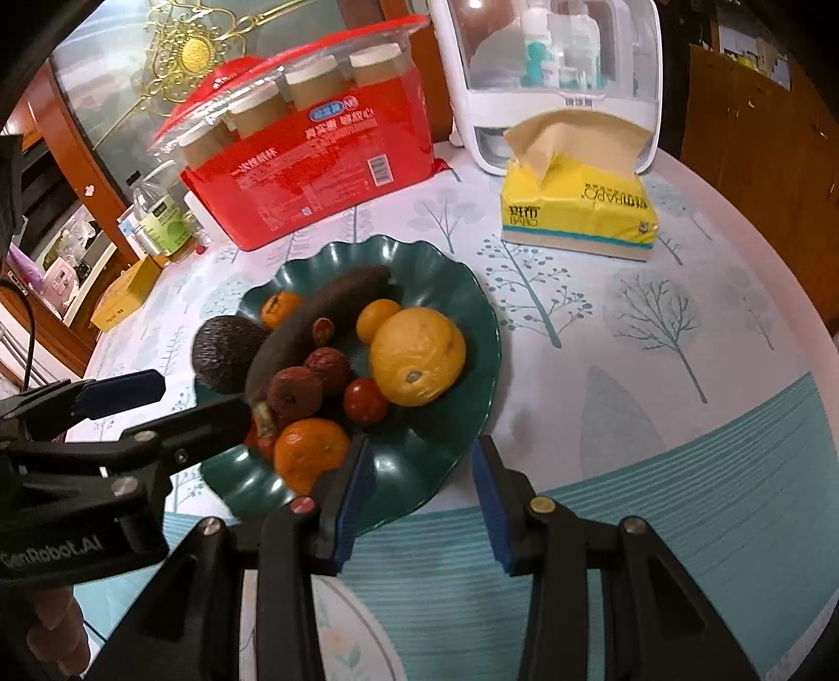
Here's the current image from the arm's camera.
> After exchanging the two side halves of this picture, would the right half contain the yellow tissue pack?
no
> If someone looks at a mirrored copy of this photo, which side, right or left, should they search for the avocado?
right
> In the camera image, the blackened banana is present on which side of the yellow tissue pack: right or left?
left
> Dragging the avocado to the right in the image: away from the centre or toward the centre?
toward the centre
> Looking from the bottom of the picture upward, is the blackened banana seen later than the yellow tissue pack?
no
